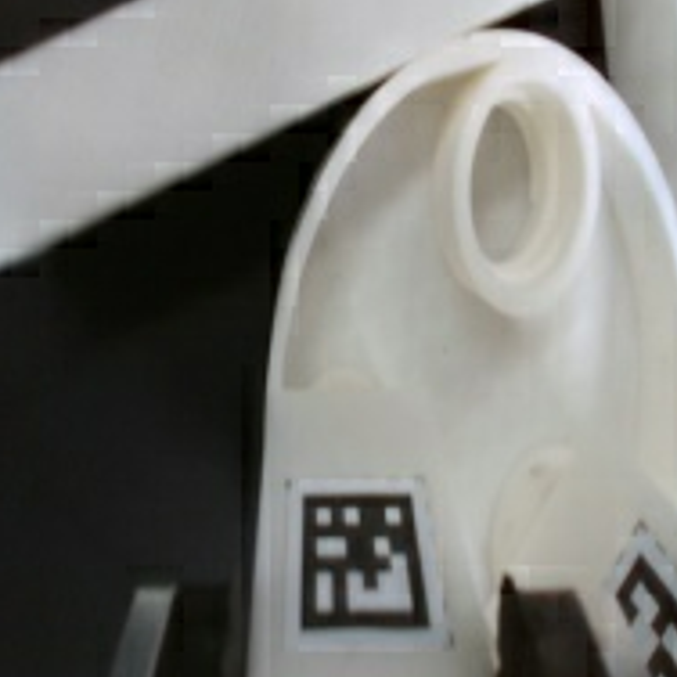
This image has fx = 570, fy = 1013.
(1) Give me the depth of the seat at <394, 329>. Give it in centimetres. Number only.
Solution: 13.2
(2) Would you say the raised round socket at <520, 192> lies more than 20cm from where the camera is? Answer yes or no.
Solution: No
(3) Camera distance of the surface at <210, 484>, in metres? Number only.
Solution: 0.155
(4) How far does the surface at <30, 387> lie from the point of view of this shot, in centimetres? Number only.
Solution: 14.7
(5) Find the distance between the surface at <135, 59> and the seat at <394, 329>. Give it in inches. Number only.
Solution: 2.5
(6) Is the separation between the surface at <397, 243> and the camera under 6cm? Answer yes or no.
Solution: No
